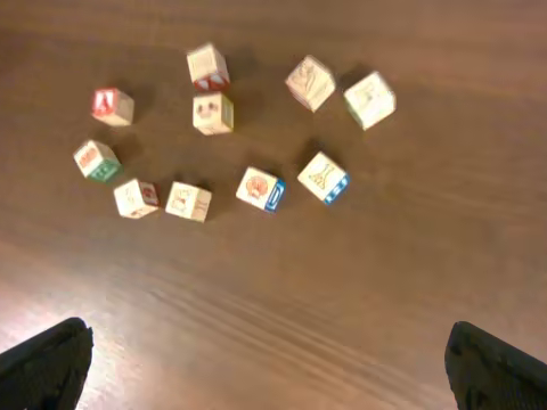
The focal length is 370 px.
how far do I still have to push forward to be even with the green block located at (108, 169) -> 33.4 cm
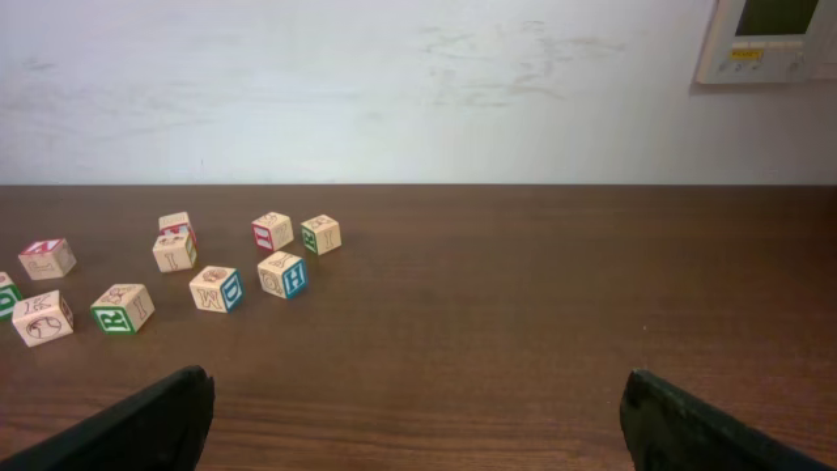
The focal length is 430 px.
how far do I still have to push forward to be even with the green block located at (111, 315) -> 21.8 cm
